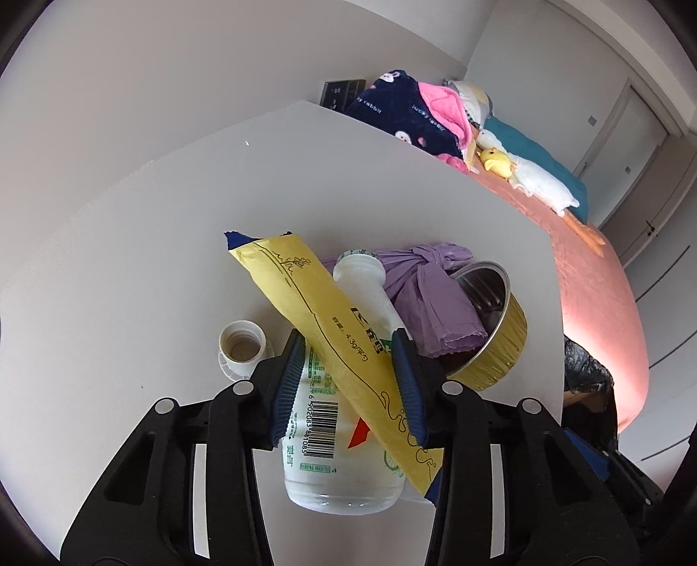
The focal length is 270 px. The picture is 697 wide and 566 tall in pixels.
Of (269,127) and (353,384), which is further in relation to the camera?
(269,127)

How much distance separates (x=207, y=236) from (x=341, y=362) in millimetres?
148

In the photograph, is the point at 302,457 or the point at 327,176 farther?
the point at 327,176

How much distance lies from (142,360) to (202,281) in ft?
0.22

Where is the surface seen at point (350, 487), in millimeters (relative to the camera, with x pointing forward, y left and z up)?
(83, 0, -83)

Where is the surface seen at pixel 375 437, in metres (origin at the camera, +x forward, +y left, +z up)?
(0.097, -0.010, -0.066)

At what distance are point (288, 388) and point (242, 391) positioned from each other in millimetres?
18

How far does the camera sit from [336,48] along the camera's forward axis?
357 mm

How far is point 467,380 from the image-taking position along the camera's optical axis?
117 mm

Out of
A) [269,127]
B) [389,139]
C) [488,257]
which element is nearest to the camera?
[488,257]

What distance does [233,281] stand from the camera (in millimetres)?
168

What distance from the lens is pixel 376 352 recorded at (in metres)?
0.11

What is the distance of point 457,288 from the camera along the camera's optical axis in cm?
15.3

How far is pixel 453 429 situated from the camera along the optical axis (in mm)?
60

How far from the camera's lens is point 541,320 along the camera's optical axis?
0.23m

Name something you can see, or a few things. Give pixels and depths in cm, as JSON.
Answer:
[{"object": "knotted purple bag", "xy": [435, 300], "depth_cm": 14.6}, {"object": "white table", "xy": [130, 261], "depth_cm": 15.0}, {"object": "small white cap", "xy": [242, 343], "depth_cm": 12.6}, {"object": "yellow wrapper", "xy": [314, 314], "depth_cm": 11.0}, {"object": "white bottle", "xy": [343, 418], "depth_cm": 10.1}]

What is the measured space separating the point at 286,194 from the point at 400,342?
184 millimetres

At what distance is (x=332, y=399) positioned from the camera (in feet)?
0.35
